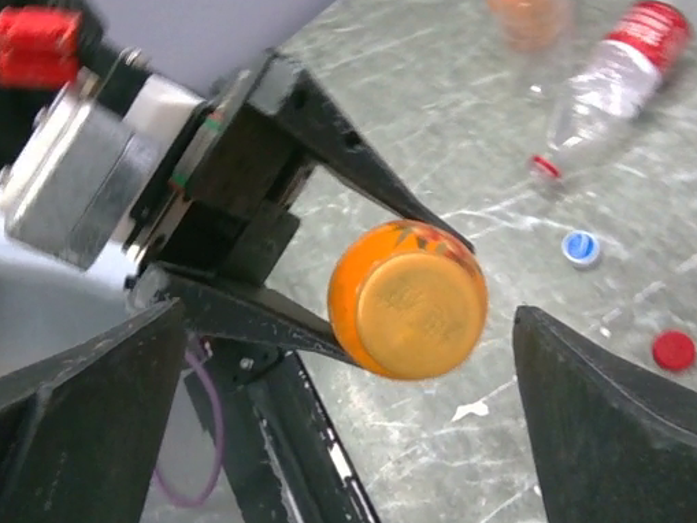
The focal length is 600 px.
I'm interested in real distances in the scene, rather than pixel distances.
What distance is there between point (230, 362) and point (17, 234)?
495mm

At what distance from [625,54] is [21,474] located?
551mm

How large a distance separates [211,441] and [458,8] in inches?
21.37

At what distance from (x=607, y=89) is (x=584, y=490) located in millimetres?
495

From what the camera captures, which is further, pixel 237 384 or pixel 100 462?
pixel 237 384

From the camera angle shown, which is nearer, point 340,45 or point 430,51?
point 430,51

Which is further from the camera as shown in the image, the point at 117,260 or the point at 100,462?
the point at 117,260

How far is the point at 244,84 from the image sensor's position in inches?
8.24

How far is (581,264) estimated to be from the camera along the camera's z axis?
517 millimetres

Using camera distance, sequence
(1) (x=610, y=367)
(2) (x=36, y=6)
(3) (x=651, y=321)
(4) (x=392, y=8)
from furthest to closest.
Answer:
(4) (x=392, y=8) → (3) (x=651, y=321) → (2) (x=36, y=6) → (1) (x=610, y=367)

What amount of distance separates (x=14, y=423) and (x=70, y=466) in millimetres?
18

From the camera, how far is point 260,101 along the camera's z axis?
207 millimetres

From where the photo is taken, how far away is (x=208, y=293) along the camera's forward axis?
22.7cm

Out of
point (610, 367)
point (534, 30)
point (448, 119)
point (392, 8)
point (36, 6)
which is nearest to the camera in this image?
point (610, 367)

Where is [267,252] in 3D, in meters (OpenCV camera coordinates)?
(-0.039, -0.004, 0.287)

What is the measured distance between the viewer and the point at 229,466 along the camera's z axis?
0.60 meters

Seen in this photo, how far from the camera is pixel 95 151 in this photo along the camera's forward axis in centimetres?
15.6

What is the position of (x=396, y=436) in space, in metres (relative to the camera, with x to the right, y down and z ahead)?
(0.044, 0.159, 0.548)

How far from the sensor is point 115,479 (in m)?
0.11

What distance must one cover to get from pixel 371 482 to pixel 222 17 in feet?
1.82

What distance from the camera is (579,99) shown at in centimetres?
52.4

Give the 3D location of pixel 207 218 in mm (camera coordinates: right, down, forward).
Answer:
(-58, -18, 245)

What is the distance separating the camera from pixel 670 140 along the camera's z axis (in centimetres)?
52.2
